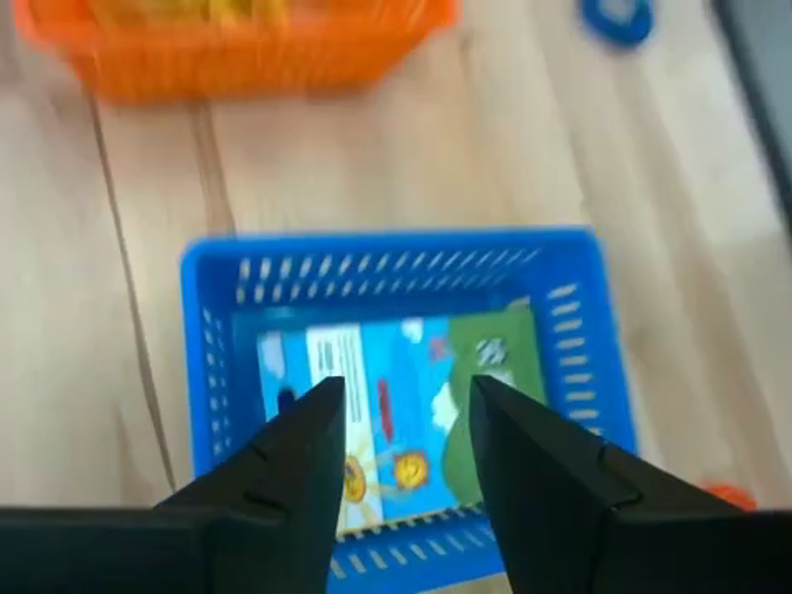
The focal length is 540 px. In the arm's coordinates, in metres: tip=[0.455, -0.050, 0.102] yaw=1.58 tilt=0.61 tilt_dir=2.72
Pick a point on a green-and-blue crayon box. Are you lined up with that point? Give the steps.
Green-and-blue crayon box: pixel (393, 411)
Where the gripper would land if lowered vertically: (312, 403)
Offset right in the picture ≈ 0.024 m
Offset up in the picture ≈ -0.003 m
Picture right, in the arm's axes = (cos(yaw), sin(yaw)) = (cos(1.58), sin(1.58)) = (-0.009, 1.000)
Picture up, in the arm's axes = (-sin(yaw), cos(yaw)) = (-1.000, -0.009)
Move = offset right * picture right + offset up * picture up = 0.024 * (-0.009, 1.000) + (-0.003) * (-1.000, -0.009) = (0.003, 0.024) m
Target = tip + move = (0.455, -0.050) + (0.003, 0.024) = (0.458, -0.026) m
Distance to move = sqrt(0.003^2 + 0.024^2) = 0.024 m
Lined up (within 0.02 m)? 0.024 >= 0.02, so no
